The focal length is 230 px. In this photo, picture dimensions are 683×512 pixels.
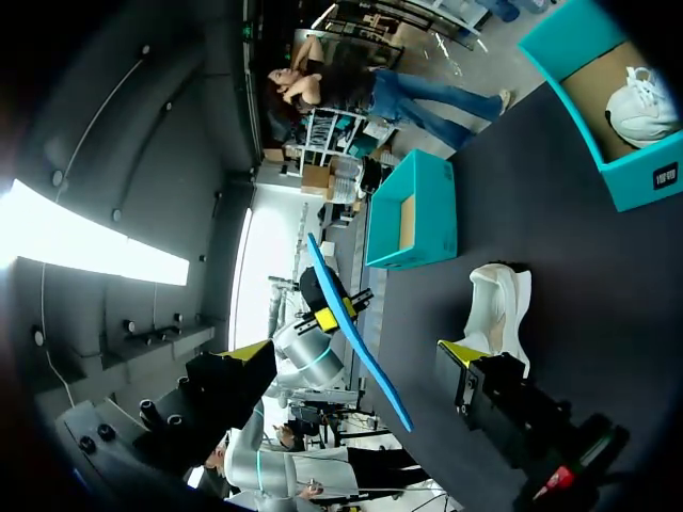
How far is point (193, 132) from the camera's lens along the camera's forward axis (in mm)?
2512

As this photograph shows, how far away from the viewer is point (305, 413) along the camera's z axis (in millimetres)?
1958

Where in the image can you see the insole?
(356,339)

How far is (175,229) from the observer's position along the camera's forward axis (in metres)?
2.836

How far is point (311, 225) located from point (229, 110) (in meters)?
3.052

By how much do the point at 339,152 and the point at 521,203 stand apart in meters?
4.137

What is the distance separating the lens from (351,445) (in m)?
3.095

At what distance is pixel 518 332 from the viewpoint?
1.081ft

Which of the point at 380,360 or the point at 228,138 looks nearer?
the point at 380,360

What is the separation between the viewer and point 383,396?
2.711ft

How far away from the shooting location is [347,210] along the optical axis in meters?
3.624

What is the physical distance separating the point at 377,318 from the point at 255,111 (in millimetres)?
4333

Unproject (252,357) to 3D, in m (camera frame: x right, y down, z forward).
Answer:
(-0.043, 0.039, 0.080)

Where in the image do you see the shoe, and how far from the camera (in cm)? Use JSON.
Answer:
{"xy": [496, 304], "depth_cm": 36.8}

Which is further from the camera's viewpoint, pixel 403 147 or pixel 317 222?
pixel 317 222

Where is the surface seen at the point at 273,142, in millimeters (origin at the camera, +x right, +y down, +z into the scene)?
(-1790, -2605, 4120)

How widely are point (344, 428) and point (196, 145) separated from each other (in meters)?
5.905

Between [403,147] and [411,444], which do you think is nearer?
[411,444]

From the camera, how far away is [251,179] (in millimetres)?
4672
